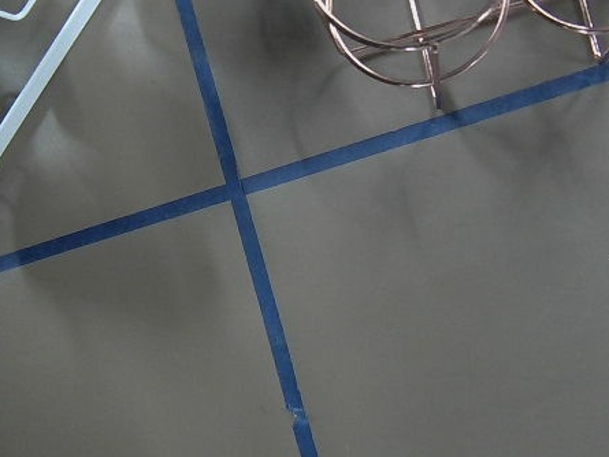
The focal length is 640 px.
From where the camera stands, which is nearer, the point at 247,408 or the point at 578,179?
the point at 578,179

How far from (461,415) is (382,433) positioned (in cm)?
4.5

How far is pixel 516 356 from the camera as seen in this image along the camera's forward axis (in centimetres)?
34.1

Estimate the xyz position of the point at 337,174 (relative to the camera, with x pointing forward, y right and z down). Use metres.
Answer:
(0.366, 0.019, -0.031)

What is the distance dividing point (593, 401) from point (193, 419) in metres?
0.226

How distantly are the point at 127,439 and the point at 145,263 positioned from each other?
107mm

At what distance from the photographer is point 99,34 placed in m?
0.402

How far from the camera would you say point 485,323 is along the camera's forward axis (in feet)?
1.133

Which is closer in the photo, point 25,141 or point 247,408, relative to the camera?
point 247,408

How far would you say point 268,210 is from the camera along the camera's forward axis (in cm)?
37.5

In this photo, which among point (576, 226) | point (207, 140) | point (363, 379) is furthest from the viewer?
point (207, 140)

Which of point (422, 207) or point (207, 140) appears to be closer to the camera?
point (422, 207)

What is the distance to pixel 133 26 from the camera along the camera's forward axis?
0.397 meters

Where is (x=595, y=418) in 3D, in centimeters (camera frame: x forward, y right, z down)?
(33.1, 15.5, 10.1)

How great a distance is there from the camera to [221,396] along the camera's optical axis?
1.244 ft

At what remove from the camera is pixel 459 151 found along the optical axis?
35.0 cm

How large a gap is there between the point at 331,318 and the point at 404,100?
131mm

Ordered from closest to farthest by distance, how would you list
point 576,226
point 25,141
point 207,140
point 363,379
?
point 576,226 → point 363,379 → point 207,140 → point 25,141

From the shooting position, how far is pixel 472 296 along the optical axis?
1.139 feet

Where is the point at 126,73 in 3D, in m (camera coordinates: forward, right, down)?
(0.397, -0.109, -0.095)

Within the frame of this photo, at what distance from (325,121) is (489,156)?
0.313 feet

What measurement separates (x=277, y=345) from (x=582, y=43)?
0.240m

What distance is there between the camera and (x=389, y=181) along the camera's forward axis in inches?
14.13
